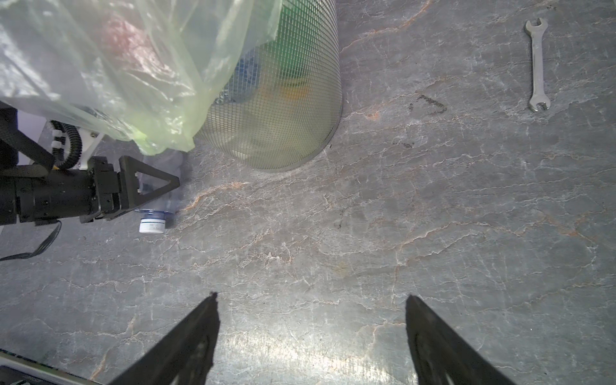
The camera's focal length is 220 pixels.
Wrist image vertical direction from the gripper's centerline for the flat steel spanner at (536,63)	up
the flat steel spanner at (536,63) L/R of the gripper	right
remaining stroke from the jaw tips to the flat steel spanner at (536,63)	262 millimeters
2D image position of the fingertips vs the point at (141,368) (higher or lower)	higher
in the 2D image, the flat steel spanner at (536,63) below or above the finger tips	above
